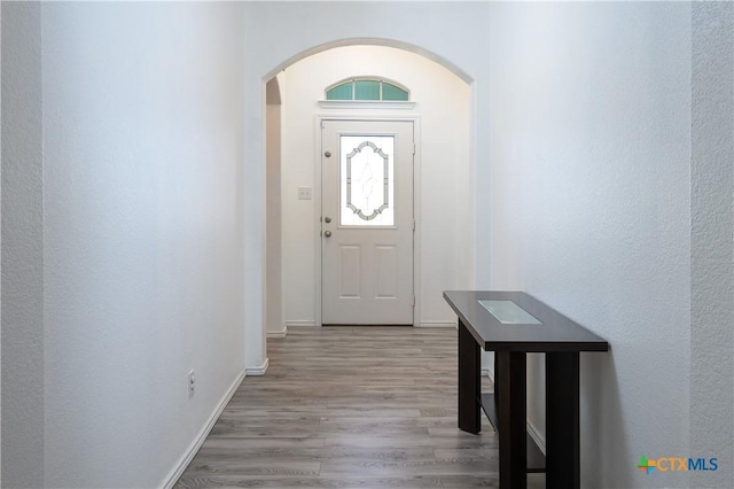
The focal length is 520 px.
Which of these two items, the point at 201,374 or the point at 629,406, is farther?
the point at 201,374

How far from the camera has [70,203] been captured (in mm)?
1294

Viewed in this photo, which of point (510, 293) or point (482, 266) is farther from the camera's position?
point (482, 266)

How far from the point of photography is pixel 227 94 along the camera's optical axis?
2.96 meters

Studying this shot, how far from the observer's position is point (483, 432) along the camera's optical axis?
255cm

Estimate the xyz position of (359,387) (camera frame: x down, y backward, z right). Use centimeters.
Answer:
(89, -324, -5)

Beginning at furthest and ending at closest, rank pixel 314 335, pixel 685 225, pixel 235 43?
pixel 314 335
pixel 235 43
pixel 685 225

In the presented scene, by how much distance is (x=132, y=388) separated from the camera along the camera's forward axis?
165 cm

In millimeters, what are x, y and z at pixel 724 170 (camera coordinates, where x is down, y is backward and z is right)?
(-149, -1055, 721)

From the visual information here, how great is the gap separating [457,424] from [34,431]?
1971mm

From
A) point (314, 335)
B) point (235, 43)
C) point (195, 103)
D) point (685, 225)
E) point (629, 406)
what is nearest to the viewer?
point (685, 225)

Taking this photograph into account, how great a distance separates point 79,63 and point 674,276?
1.57 meters

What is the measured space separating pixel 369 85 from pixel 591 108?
11.5 feet

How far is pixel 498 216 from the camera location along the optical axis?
10.6 ft

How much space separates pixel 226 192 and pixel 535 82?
172cm

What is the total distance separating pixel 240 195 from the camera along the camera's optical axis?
10.9ft

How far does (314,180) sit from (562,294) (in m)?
3.37

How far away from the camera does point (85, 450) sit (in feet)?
4.50

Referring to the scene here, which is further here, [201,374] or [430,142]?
[430,142]

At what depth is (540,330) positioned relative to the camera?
5.76 ft

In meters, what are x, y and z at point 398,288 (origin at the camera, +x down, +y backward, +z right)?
(0.44, -5.15, 0.31)

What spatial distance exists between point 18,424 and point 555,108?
6.79 feet

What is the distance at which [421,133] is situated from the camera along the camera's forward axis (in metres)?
5.05
